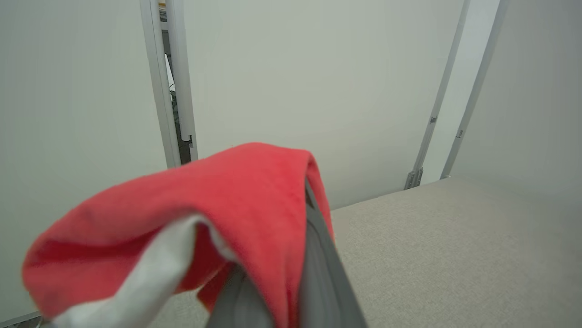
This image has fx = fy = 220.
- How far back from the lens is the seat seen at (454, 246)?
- 17.2 inches
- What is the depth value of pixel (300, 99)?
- 26.2 inches
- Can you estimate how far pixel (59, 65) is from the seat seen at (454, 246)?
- 33.1 inches
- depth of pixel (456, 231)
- 18.8 inches
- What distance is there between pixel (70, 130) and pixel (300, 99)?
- 21.5 inches
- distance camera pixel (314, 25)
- 23.2 inches
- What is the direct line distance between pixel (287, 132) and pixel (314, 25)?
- 11.9 inches
